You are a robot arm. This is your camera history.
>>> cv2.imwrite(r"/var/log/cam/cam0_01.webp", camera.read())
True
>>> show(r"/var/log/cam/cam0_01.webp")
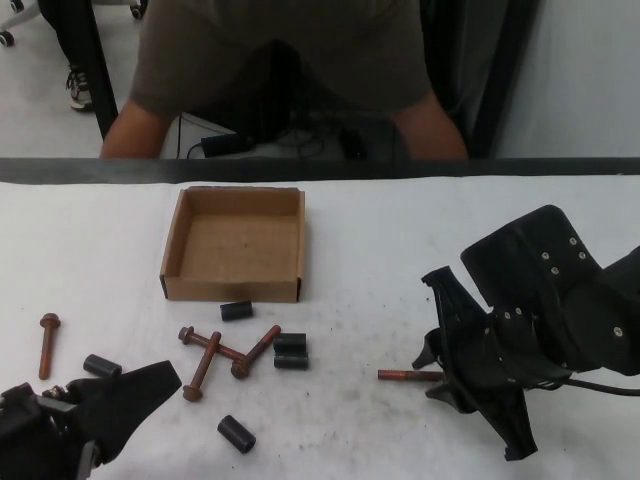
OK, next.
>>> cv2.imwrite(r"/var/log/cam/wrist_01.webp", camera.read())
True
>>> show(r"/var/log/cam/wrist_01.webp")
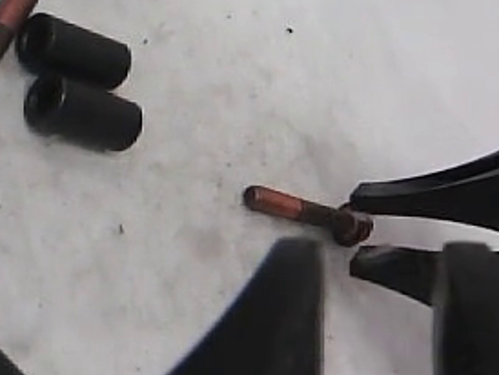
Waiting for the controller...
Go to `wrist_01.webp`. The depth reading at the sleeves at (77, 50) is 0.290 metres.
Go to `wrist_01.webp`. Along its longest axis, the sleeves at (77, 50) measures 0.037 metres.
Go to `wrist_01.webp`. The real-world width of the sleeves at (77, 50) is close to 0.016 metres.
